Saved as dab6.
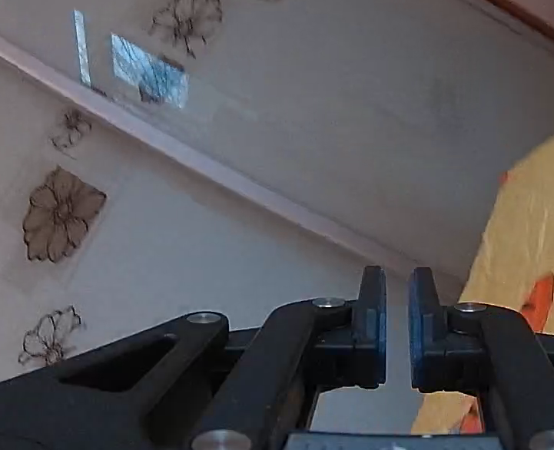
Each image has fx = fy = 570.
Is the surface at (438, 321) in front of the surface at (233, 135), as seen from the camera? Yep
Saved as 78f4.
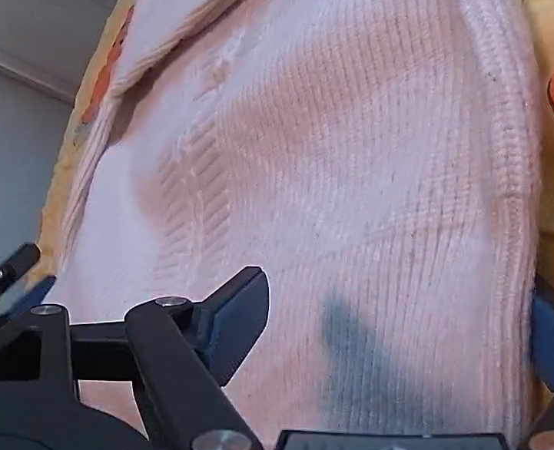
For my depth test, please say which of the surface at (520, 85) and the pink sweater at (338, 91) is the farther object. pink sweater at (338, 91)
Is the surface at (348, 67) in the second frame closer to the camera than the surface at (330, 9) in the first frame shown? Yep
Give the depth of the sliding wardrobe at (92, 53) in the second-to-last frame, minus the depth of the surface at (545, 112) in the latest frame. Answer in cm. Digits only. 92.7
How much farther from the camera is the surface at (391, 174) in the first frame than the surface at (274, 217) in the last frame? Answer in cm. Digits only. 87.9
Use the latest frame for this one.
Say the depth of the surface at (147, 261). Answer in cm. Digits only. 35.9
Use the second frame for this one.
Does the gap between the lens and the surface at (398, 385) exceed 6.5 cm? Yep
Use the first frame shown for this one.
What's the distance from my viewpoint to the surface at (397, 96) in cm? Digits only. 118.8
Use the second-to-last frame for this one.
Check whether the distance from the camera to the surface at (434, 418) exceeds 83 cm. Nope
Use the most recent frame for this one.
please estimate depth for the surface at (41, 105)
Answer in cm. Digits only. 122.1
